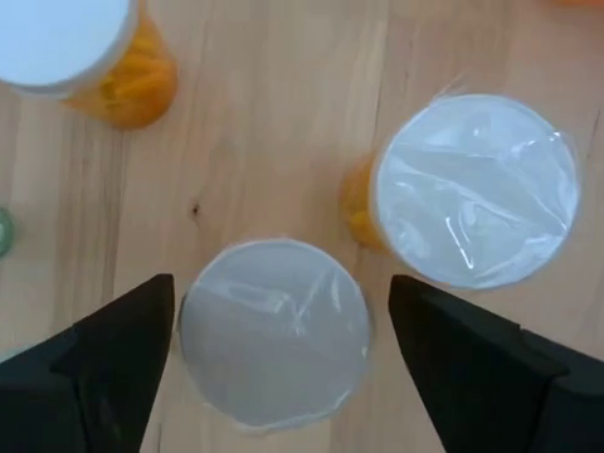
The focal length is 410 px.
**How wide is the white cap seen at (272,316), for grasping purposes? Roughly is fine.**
4 cm

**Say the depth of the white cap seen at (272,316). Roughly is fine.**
9 cm

